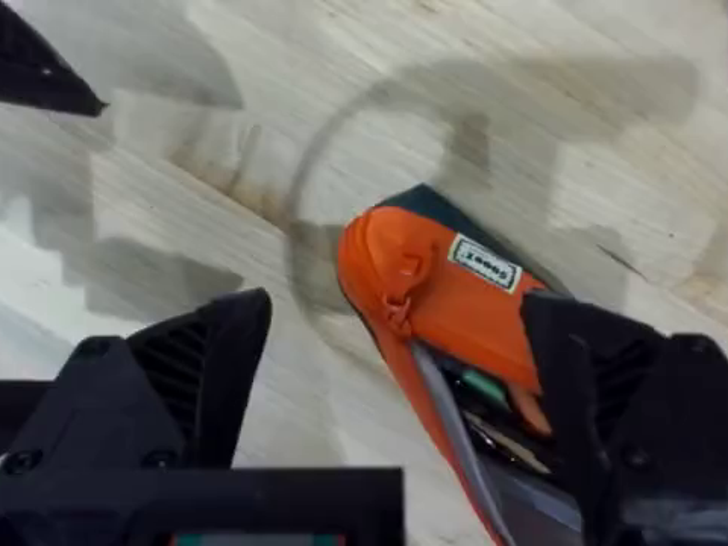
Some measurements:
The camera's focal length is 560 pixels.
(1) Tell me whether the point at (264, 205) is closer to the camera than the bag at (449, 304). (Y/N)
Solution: N
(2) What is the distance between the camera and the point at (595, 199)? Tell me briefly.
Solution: About 11.7 inches.
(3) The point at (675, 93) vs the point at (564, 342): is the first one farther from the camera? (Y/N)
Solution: Y
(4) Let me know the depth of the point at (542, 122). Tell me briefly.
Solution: It's 11.5 inches away.
